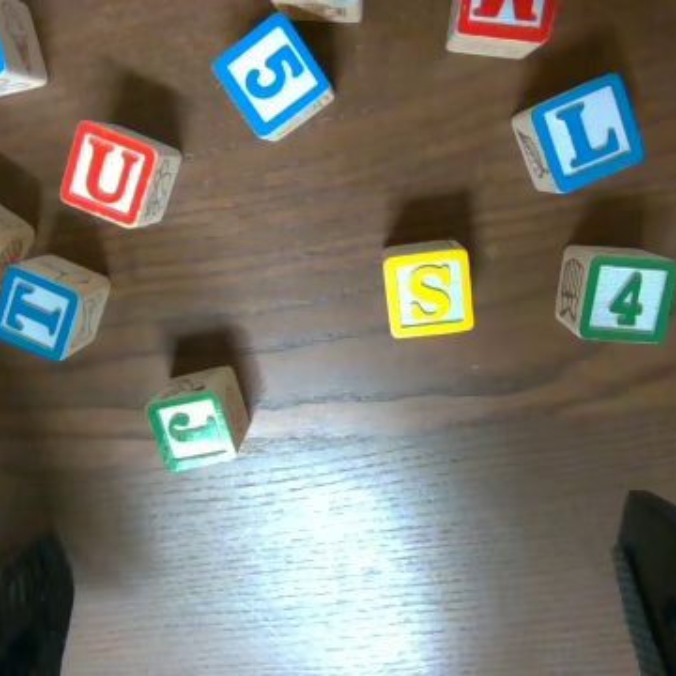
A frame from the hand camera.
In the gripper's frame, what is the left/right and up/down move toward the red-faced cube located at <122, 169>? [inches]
Left by 2.8 in, then up by 1.4 in.

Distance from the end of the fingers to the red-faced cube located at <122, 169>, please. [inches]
6.6 in.

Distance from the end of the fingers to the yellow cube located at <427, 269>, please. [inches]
5.5 in.

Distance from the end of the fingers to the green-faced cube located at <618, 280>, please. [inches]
6.5 in.

